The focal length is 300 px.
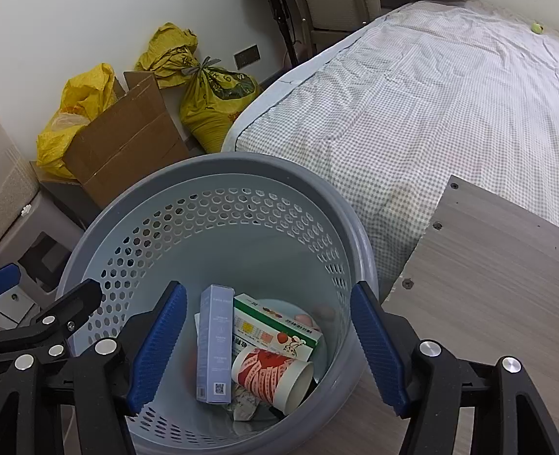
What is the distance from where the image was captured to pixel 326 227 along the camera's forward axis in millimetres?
238

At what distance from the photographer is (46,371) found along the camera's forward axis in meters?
0.063

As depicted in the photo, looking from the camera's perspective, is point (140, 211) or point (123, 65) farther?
point (123, 65)

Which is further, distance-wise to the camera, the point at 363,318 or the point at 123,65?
the point at 123,65

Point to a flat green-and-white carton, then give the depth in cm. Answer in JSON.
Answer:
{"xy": [276, 327], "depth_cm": 36.0}

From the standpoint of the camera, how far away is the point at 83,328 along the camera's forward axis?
218mm

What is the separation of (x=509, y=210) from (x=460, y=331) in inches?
4.73

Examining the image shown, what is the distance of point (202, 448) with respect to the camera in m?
0.133

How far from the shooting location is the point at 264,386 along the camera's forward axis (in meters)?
0.297

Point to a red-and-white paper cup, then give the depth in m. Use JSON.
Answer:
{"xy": [271, 377], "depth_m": 0.298}

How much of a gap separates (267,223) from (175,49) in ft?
3.446

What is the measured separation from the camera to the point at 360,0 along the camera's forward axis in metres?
0.836

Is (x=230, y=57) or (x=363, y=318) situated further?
(x=230, y=57)

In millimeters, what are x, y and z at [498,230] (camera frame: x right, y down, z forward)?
(178, 4, 195)

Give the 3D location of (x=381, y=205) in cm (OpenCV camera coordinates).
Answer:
(13.0, -2.7, 36.4)

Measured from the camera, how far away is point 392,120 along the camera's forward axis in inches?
17.37

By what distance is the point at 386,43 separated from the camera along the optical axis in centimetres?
62.9

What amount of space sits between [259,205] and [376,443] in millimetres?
236

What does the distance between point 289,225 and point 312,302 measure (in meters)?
0.137
